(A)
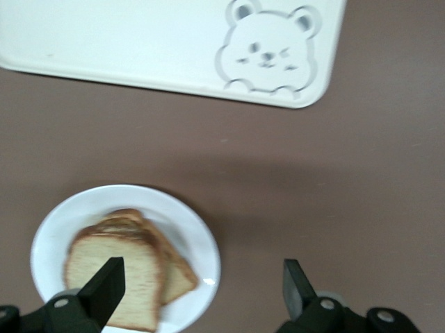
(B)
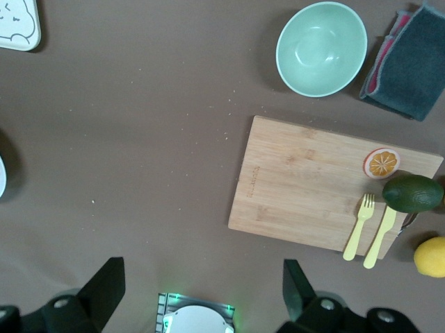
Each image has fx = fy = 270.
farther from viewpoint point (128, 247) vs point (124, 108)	Point (128, 247).
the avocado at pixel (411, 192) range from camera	0.420 meters.
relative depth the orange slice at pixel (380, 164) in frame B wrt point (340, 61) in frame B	0.069 meters.
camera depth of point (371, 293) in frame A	0.406 meters.
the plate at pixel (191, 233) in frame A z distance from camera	0.335 meters.
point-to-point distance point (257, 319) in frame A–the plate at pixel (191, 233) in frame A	0.189 meters.
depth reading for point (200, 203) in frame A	0.354 meters.
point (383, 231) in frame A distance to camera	0.381 meters.
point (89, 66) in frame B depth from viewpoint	0.453 meters.
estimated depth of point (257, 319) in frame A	0.405 meters.
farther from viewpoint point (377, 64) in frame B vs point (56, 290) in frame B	Point (56, 290) in frame B.
